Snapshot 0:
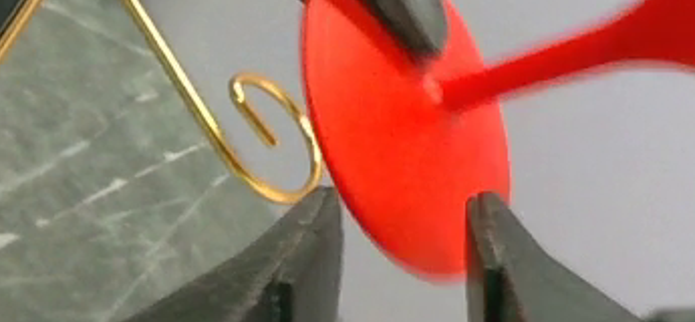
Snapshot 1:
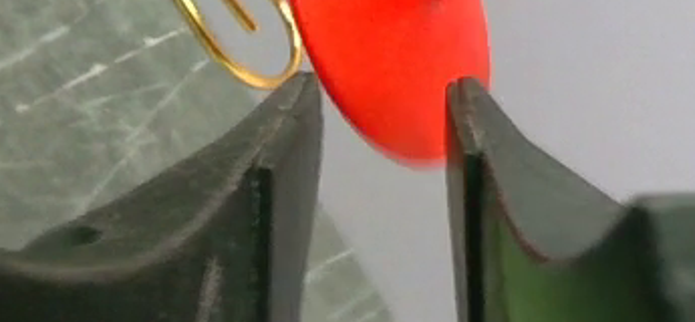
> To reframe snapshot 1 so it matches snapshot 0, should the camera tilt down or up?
Up.
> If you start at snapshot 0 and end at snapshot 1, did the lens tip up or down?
Down.
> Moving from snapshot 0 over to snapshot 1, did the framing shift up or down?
Down.
